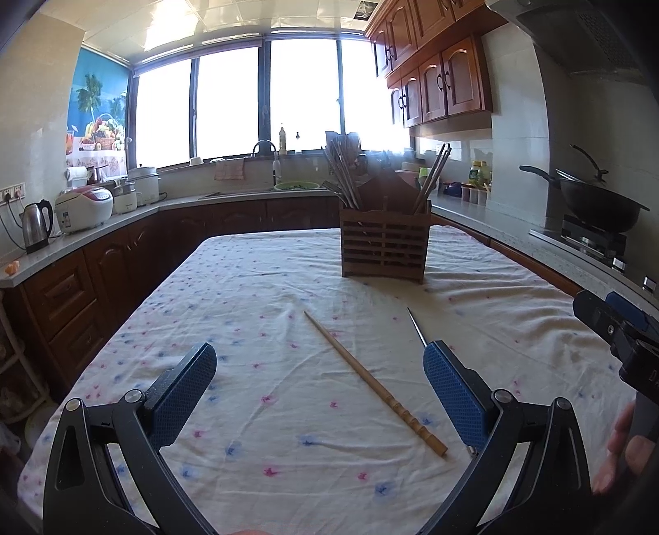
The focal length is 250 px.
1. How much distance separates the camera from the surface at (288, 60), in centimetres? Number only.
164.9
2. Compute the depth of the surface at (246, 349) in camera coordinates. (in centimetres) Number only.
25.7
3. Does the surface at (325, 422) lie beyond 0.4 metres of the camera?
nope
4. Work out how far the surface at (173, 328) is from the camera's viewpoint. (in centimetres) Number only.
28.6
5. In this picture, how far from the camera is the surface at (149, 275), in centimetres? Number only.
125.1
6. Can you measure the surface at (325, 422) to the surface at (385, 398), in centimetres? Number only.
5.4
